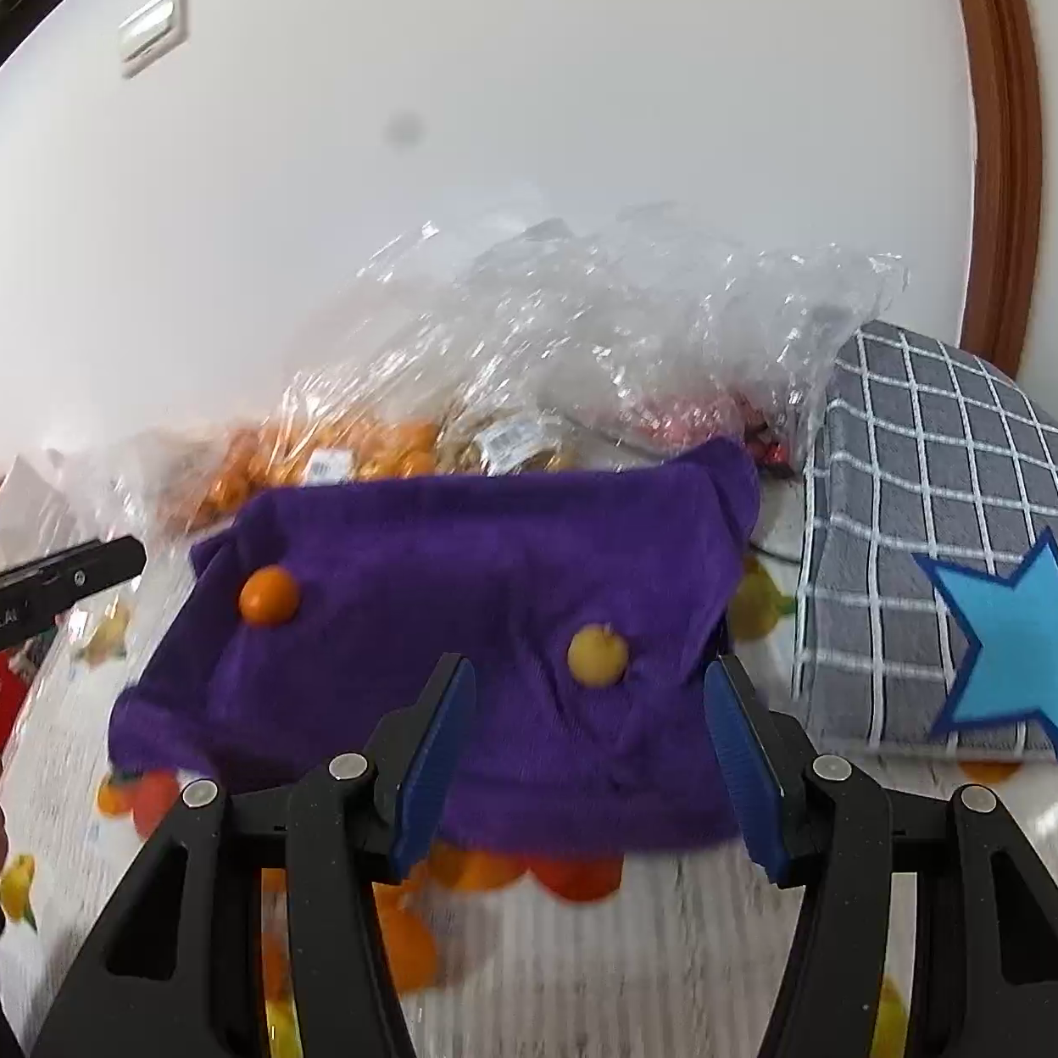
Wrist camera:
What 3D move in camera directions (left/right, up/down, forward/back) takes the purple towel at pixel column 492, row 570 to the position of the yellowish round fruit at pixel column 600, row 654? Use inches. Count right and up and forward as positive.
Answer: (2.5, -1.3, -3.0)
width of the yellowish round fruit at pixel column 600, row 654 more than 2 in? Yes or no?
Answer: No.
